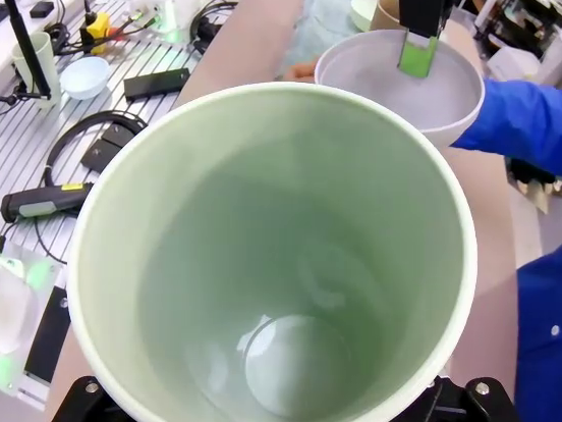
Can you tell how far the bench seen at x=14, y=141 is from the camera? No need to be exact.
631 mm
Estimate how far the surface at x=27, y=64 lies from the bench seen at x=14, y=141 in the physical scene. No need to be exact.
195 mm
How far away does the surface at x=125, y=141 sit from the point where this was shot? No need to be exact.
655 mm
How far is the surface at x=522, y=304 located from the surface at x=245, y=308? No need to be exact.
513 mm
